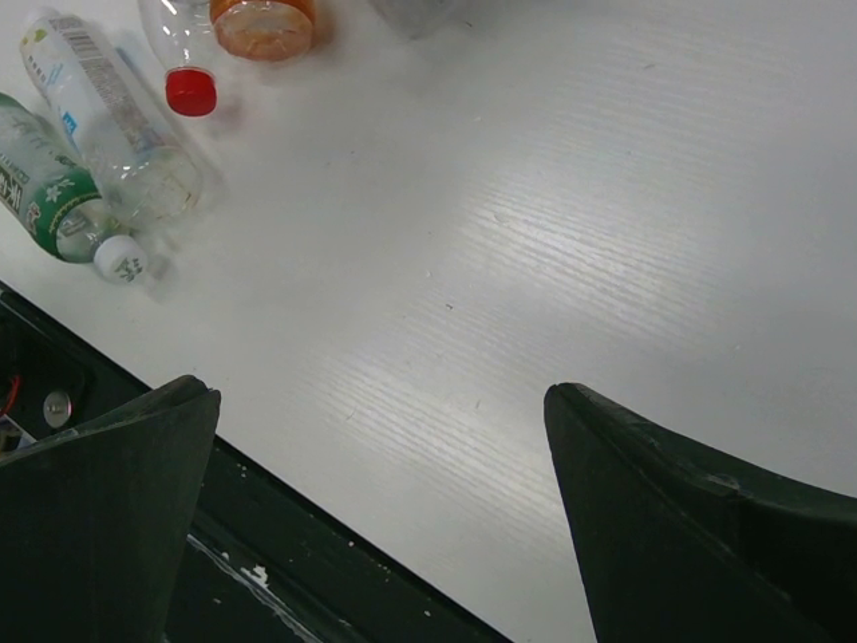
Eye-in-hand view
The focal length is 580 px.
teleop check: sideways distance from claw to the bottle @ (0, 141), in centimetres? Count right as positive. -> -27.9
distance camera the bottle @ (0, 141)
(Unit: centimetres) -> 41.5
